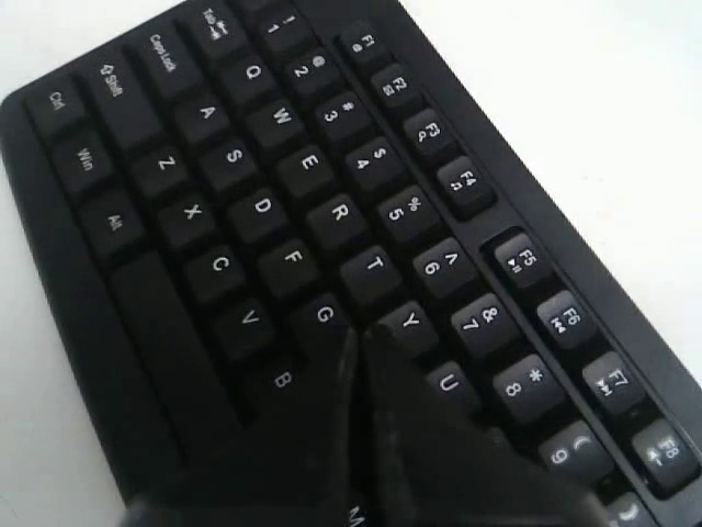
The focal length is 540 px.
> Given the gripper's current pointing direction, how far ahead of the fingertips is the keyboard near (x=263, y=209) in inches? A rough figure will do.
2 inches.
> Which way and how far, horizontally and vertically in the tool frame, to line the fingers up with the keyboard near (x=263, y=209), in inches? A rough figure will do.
The gripper should go 1 inch to the left and 1 inch up.
